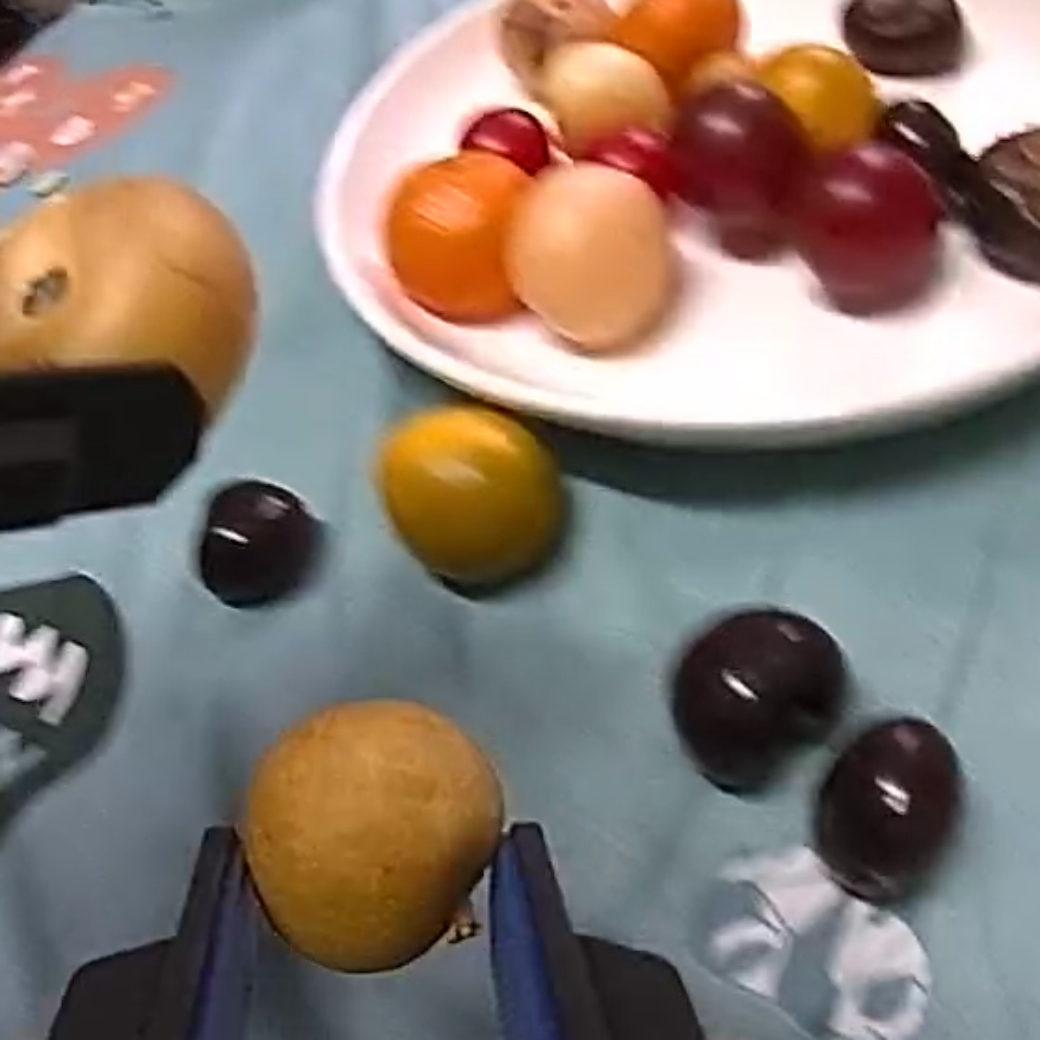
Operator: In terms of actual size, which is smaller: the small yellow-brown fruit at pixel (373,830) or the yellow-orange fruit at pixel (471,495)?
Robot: the small yellow-brown fruit
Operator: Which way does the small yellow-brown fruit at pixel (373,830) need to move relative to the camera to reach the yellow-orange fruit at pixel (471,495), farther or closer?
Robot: farther
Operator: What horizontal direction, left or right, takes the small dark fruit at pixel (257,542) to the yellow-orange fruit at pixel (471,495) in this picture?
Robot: right
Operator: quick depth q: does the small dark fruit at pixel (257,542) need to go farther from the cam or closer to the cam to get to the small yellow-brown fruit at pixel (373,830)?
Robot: closer
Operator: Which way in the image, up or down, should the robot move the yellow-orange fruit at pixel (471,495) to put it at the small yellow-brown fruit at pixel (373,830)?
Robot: down
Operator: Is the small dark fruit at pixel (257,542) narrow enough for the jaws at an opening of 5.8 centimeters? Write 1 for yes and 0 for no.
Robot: 1
